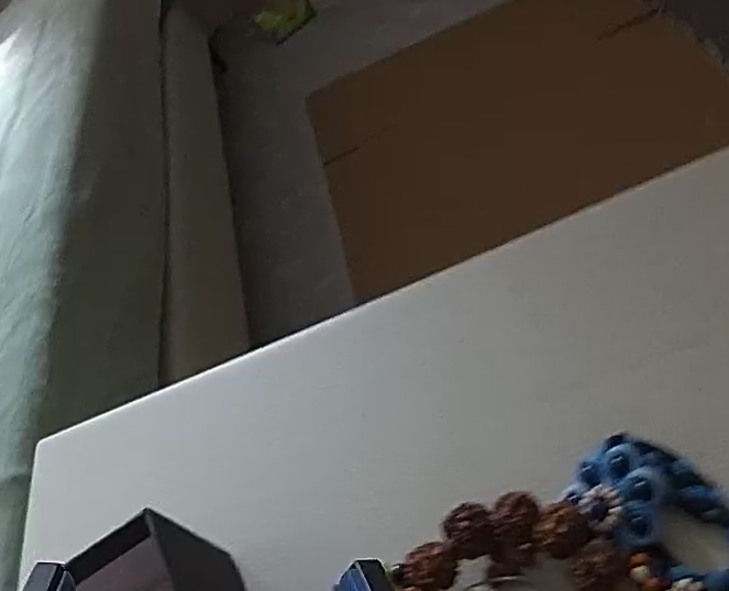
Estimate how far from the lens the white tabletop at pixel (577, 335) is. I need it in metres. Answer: Estimated at 0.267 metres.
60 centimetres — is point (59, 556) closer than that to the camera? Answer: yep
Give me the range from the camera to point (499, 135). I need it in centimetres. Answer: About 102.0 centimetres from the camera.
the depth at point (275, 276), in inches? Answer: Its depth is about 41.4 inches.
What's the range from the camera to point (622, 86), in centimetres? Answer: Point (622, 86) sits about 96.9 centimetres away.
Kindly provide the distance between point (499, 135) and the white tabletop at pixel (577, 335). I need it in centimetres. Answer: About 80.8 centimetres apart.
